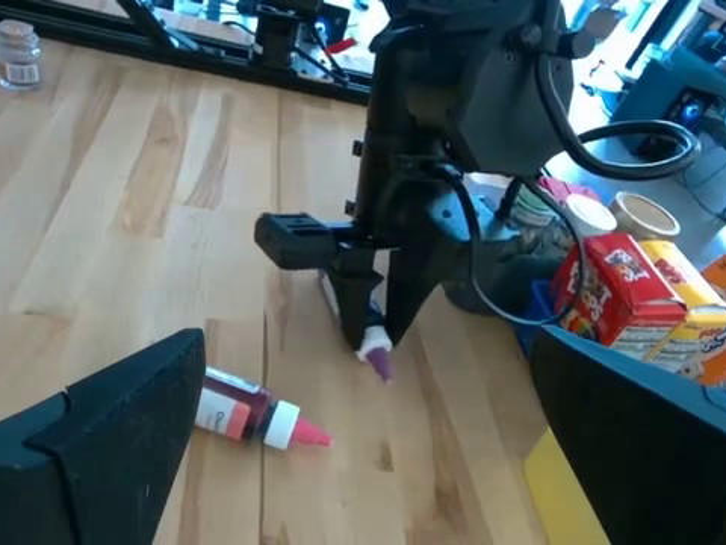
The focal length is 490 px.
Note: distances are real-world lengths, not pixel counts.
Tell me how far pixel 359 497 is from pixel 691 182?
3.665m

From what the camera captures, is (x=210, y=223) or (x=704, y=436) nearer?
(x=704, y=436)

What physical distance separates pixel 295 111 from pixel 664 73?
11.296 ft

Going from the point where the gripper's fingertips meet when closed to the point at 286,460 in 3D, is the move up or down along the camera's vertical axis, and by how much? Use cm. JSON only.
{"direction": "down", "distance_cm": 10.0}

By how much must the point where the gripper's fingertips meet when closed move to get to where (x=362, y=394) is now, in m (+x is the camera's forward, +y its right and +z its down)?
(0.250, -0.005, 0.070)

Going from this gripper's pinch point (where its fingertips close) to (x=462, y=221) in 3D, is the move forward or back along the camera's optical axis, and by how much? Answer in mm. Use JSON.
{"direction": "forward", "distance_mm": 187}

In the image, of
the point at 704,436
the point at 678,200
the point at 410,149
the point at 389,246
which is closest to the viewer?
the point at 704,436

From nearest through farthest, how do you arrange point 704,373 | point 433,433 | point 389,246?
point 389,246 → point 433,433 → point 704,373

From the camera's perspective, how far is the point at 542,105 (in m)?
0.238

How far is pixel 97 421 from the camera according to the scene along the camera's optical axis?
6.4cm

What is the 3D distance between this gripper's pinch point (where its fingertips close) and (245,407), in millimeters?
200

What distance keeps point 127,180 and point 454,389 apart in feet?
1.121

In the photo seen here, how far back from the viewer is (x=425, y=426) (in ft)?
1.173

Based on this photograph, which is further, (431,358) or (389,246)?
(431,358)

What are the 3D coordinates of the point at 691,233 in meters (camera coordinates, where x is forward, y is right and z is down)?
(2.761, 1.776, -0.209)

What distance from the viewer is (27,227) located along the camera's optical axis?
0.368 m

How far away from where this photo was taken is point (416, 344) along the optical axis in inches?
16.12

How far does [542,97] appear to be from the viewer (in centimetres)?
23.3

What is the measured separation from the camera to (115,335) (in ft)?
1.078

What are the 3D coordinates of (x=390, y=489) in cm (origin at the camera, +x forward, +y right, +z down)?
(31.6, 1.7, 13.9)

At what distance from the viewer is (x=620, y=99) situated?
3.630 metres

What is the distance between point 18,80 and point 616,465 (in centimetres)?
60.3

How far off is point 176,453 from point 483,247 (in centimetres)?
23.9

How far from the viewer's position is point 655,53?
3355 millimetres

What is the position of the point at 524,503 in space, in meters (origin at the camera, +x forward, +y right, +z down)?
(0.339, 0.108, 0.156)

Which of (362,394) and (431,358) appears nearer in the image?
(362,394)

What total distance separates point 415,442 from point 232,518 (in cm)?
13.3
